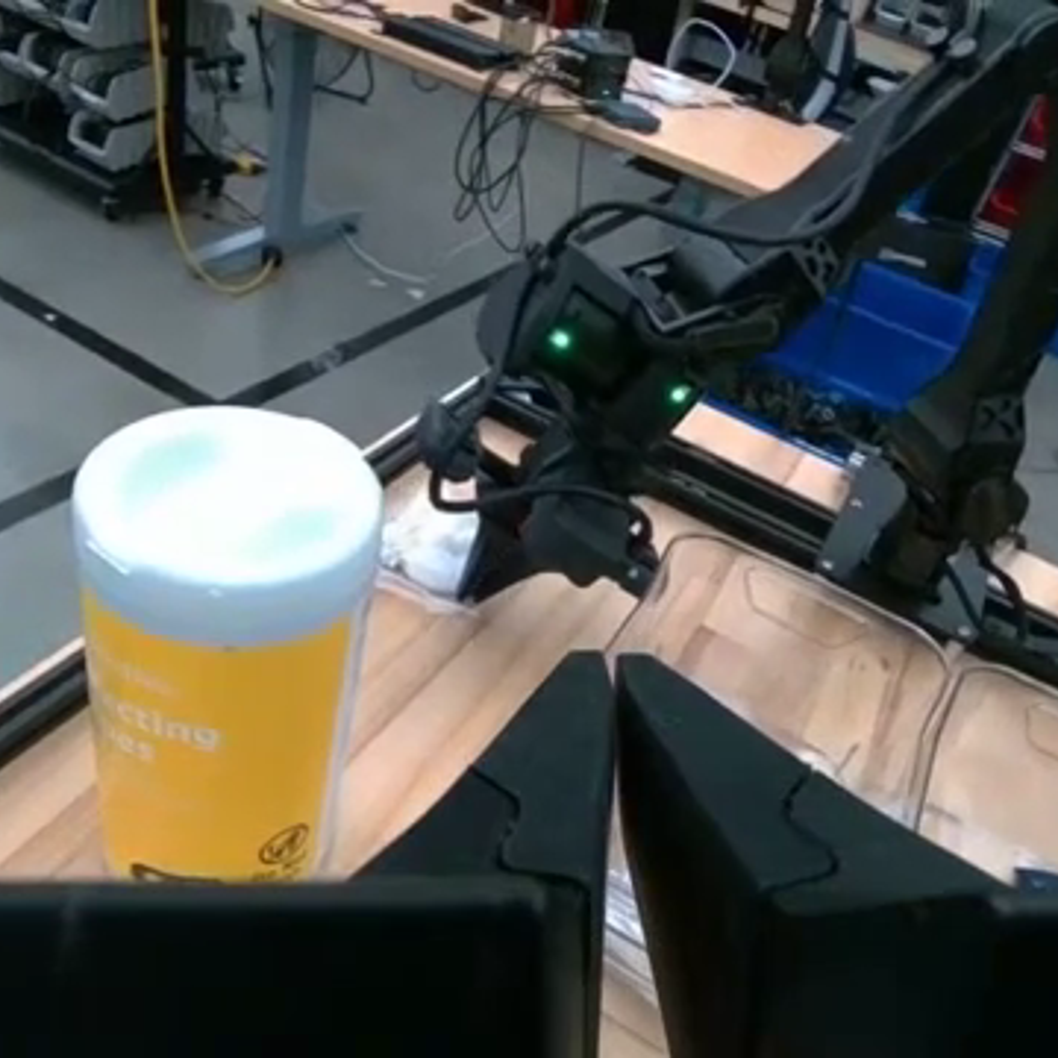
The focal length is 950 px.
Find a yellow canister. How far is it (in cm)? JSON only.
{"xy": [230, 495], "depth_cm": 33.2}
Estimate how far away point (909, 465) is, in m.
0.685
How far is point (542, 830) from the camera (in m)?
0.066
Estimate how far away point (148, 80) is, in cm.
269.8
